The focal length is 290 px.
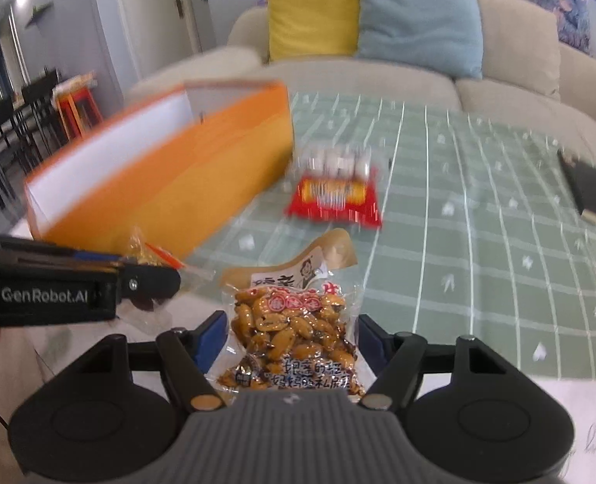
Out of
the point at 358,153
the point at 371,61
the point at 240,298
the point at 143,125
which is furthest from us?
the point at 371,61

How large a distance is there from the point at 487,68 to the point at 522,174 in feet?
2.22

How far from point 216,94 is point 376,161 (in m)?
0.25

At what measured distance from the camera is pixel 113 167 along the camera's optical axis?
0.35 m

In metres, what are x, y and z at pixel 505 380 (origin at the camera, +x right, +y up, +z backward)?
(0.054, -0.035, -0.055)

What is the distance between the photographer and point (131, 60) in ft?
5.64

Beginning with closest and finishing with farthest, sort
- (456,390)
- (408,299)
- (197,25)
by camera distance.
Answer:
(456,390), (408,299), (197,25)

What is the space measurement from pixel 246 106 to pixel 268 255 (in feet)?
0.49

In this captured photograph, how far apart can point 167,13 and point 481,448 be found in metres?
3.09

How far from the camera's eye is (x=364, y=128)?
45.0 centimetres

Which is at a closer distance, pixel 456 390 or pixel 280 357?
pixel 456 390

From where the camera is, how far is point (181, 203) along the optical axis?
0.25m

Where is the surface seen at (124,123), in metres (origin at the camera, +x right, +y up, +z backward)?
(-0.248, 0.172, -0.340)

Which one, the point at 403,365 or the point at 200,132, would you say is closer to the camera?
the point at 403,365

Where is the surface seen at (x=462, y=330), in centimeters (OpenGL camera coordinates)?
(12.6, -6.7, -19.0)

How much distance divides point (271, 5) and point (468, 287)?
1.21m

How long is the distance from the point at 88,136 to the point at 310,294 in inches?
14.60

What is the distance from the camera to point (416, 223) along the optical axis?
0.28 m

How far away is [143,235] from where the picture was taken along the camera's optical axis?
22.7 cm

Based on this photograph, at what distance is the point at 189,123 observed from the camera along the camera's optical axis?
1.421ft

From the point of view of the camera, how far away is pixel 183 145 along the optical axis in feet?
0.74

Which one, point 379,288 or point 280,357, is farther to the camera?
point 379,288

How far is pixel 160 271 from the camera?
19.5 centimetres
